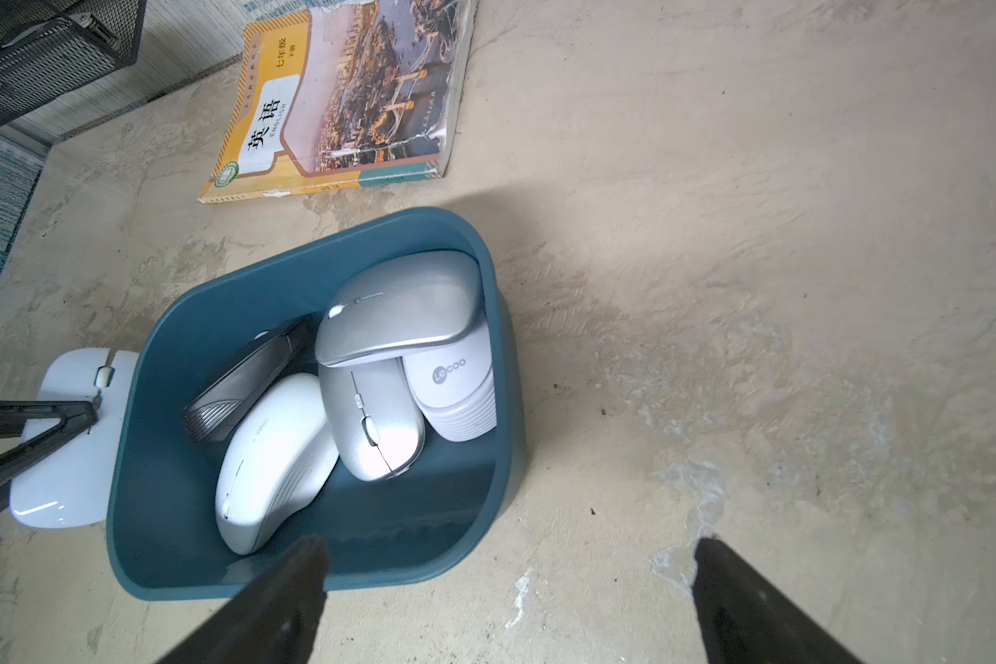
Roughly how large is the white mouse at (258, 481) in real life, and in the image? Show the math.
Real size ≈ 9.9 cm
Opposite edges: (219, 530), (322, 404)
Size in the image = √((322 - 219)² + (530 - 404)²) = 163 px
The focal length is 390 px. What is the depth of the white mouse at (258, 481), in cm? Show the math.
Distance = focal length · real size / size in the image = 390 · 9.9 / 163 = 23.7 cm
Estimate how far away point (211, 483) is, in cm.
27.3
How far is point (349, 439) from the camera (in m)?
0.23
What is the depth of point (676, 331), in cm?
20.9
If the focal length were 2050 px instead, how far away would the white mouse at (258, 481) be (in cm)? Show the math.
Distance = focal length · real size / size in the image = 2050 · 9.9 / 163 = 124.5 cm
